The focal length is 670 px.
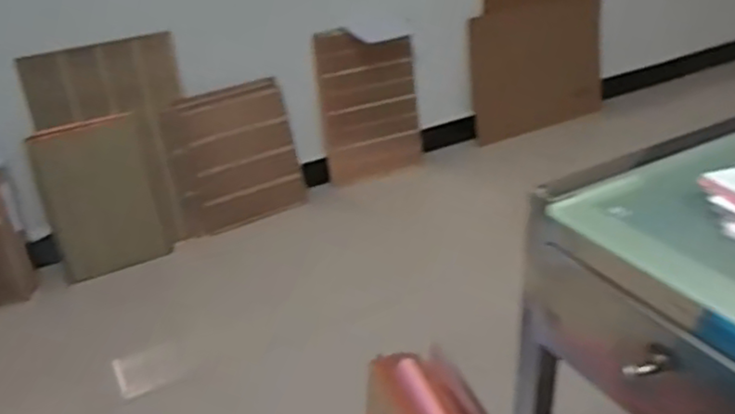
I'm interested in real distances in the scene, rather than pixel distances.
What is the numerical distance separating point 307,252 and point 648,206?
5.051 feet

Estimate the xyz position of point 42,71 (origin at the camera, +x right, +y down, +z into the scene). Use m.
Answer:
(-0.736, -0.308, 1.491)

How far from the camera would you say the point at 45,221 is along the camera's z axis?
165.1cm

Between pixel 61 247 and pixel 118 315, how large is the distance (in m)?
0.253

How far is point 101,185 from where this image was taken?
169.7 centimetres

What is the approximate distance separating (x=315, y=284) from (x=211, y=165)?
477 millimetres

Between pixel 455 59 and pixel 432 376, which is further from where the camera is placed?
pixel 455 59

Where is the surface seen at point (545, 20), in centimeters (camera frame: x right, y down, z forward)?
(58.7, -61.5, 222.6)

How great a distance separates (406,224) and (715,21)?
146.3 cm

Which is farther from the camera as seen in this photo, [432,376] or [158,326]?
[158,326]

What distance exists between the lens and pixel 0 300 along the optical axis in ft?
5.267

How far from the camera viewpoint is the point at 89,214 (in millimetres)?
1703

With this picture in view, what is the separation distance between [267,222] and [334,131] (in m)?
0.340

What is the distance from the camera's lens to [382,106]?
2051mm

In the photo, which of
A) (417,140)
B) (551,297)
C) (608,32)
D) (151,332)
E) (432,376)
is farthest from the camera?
(608,32)

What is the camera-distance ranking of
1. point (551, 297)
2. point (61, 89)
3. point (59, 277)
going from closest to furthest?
point (551, 297) → point (61, 89) → point (59, 277)

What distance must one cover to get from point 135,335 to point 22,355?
28.9 cm

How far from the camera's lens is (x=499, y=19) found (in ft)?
7.090

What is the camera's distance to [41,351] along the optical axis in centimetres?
174.1

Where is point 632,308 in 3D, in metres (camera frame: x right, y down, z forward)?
(0.199, 0.077, 0.508)

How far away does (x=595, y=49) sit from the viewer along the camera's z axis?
2344mm

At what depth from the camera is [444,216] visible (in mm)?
2048

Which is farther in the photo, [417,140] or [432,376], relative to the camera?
[417,140]
